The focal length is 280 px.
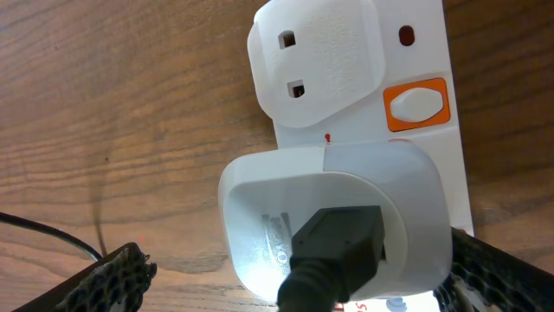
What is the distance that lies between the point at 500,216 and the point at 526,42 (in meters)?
0.07

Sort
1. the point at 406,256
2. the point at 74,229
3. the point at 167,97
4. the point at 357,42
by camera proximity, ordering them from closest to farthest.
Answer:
1. the point at 406,256
2. the point at 357,42
3. the point at 167,97
4. the point at 74,229

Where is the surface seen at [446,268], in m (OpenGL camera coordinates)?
(0.044, -0.029, -0.071)

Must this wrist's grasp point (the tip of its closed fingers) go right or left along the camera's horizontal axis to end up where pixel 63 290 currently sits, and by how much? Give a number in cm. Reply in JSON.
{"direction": "left", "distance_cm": 4.9}

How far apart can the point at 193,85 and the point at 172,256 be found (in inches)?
4.16

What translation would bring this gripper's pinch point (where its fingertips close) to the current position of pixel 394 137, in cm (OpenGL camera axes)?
(4.2, 4.1, -0.2)

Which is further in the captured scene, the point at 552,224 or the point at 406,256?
the point at 552,224

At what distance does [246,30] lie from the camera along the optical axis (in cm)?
13.6

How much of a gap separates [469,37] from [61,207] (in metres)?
0.27

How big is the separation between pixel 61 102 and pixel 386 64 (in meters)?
0.21

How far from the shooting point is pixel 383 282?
0.07 meters

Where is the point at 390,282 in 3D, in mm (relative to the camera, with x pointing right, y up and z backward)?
(30, -33, -72)

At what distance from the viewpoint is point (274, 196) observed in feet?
0.26

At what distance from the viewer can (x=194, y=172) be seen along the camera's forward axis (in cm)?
16.0

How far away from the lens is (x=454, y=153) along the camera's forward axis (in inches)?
3.78

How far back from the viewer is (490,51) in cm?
10.4

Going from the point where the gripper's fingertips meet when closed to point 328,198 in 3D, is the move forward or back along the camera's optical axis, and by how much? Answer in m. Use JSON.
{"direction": "back", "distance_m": 0.021}

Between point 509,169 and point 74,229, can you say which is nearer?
point 509,169

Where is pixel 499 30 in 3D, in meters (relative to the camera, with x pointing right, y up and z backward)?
(0.083, 0.045, -0.102)

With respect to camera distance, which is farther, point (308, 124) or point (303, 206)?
point (308, 124)

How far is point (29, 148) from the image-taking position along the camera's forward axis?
8.28 inches

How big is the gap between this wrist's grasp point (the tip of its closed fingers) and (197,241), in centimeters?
8.6

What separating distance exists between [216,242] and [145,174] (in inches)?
2.40

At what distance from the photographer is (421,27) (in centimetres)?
9.1

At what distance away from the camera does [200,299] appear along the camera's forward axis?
17.3 cm

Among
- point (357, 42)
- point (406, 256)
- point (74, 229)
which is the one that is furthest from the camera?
point (74, 229)

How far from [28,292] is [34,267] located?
1.17 inches
